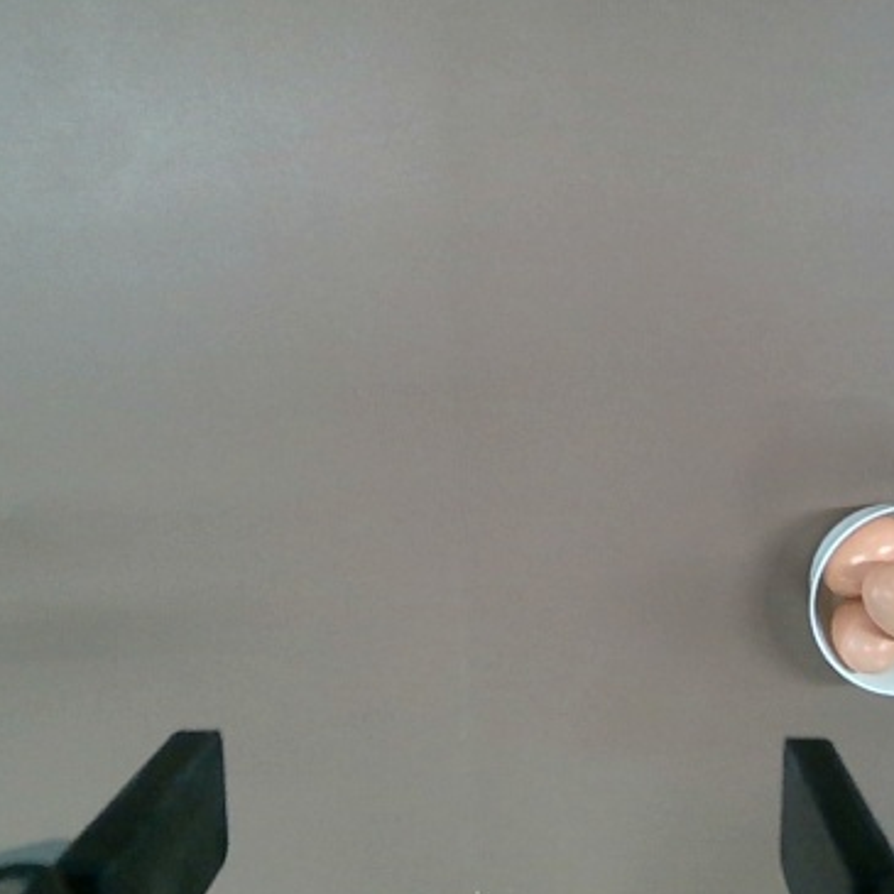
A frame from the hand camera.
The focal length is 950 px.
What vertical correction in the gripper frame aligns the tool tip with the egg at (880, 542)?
Shift 6.1 cm down.
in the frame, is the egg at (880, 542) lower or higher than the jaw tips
The egg at (880, 542) is higher in the frame.
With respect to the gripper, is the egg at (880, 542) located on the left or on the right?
Right, I think.
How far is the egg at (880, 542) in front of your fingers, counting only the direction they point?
Estimated 38.3 cm.
